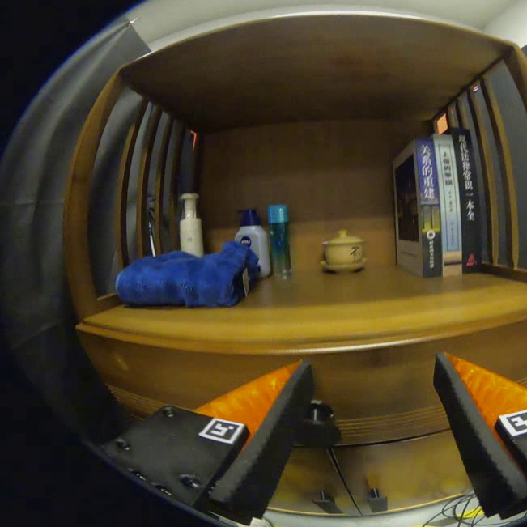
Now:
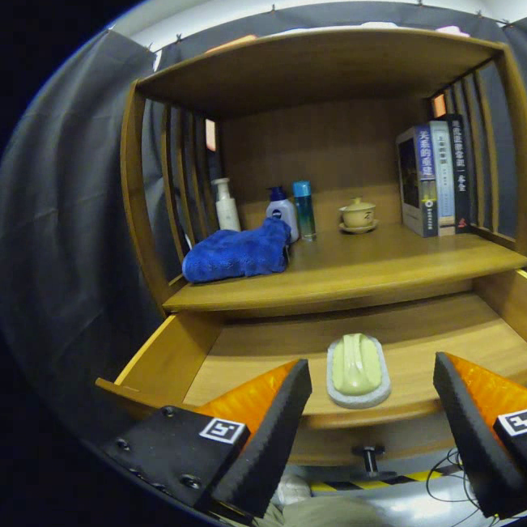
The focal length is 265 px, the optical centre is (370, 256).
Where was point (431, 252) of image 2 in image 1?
[433, 293]
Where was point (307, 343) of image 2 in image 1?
hidden
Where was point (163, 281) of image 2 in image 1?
[91, 294]
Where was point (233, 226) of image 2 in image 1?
[194, 249]
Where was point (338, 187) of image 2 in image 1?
[323, 218]
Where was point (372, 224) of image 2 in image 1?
[360, 262]
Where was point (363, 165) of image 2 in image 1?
[353, 193]
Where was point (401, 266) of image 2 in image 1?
[393, 310]
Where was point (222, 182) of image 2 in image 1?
[189, 198]
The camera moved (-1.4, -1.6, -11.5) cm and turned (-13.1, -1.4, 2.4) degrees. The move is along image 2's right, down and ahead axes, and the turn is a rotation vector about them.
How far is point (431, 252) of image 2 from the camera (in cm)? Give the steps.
In image 1: (433, 293)
Lens distortion: too large to triangulate
Depth by eye ~ 41.9 cm
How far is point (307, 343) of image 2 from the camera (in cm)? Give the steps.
In image 1: hidden, so can't triangulate
Depth by eye ~ 38.7 cm
